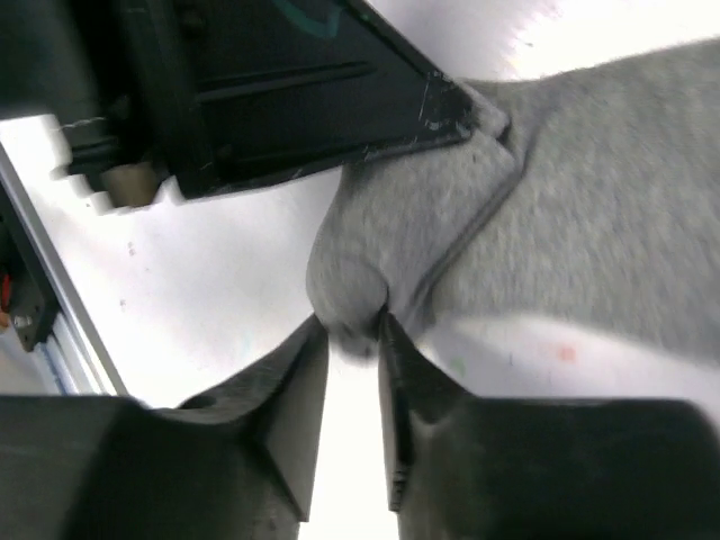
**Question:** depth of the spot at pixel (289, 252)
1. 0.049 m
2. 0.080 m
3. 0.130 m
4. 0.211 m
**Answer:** 4. 0.211 m

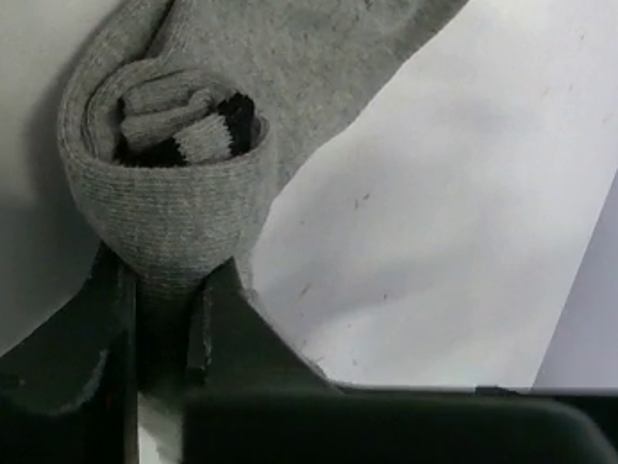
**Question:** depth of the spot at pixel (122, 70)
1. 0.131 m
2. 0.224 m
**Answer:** 1. 0.131 m

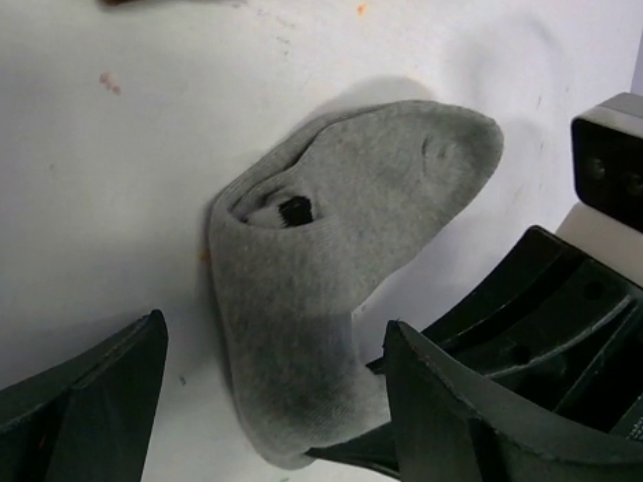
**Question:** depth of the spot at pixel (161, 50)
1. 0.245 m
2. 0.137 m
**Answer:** 2. 0.137 m

